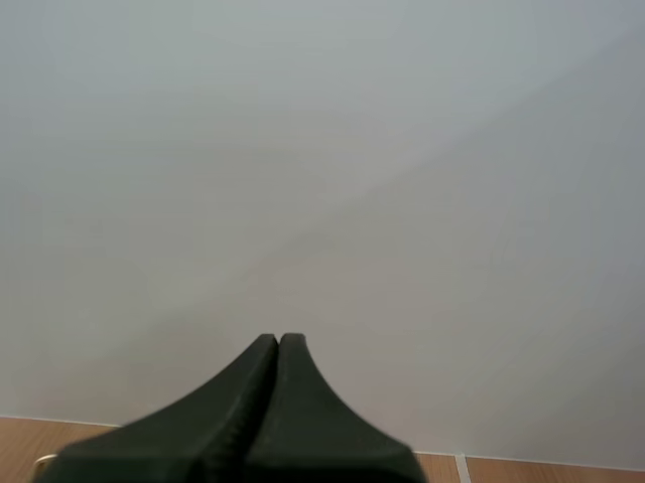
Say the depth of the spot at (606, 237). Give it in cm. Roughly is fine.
I'd say 31 cm.

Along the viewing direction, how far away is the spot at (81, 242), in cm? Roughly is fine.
Roughly 35 cm from the viewpoint.

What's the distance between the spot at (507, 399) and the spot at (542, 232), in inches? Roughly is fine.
They're about 8 in apart.

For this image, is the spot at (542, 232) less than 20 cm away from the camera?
no

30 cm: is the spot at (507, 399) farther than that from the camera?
yes

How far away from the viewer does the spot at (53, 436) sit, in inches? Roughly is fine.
Estimated at 19 in.

